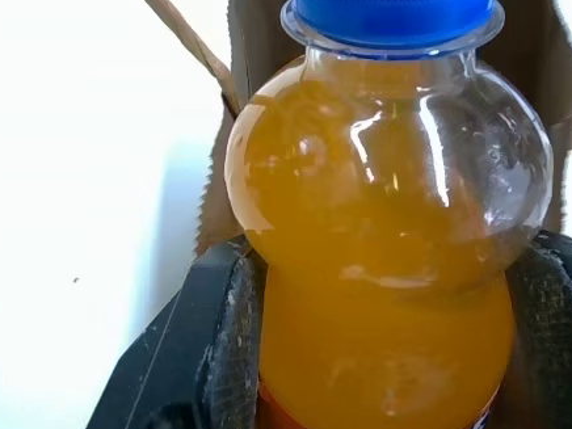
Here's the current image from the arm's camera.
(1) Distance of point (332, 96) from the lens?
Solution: Approximately 7.7cm
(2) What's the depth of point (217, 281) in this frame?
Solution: Approximately 8.0cm
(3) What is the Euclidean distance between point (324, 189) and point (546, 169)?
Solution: Approximately 3.7cm
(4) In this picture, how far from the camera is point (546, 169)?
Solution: Approximately 8.1cm
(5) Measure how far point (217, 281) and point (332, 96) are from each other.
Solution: Approximately 3.3cm
